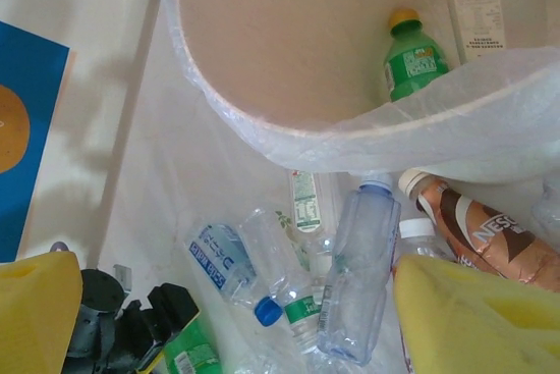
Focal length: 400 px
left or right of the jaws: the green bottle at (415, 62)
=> I'm going with right.
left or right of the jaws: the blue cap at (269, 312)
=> I'm going with right.
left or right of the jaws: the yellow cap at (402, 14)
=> I'm going with right.
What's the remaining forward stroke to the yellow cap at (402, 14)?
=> Roughly 37.1 centimeters ahead of the tips.
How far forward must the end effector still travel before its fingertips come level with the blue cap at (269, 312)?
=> Roughly 24.5 centimeters.
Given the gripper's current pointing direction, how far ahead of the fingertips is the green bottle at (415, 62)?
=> About 32.1 centimeters, forward only.
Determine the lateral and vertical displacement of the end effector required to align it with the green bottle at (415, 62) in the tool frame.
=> The gripper should go 18.0 centimeters right and 4.8 centimeters down.
